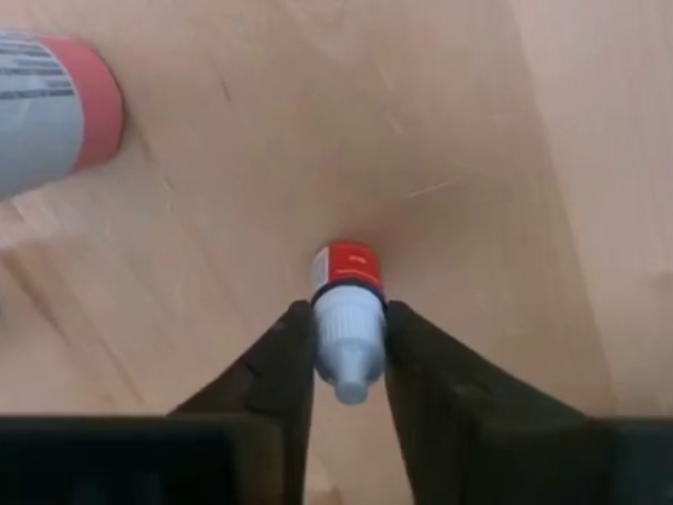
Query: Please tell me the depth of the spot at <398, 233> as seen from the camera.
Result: 12.8 centimetres.
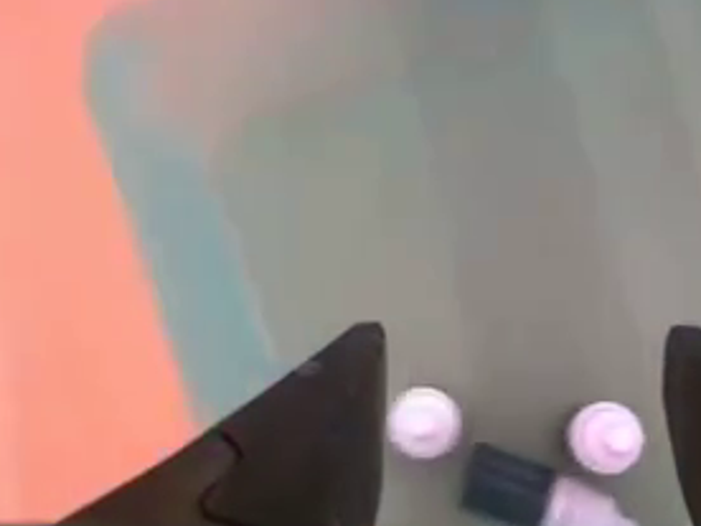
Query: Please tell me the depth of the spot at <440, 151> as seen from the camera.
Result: 25.7 centimetres.
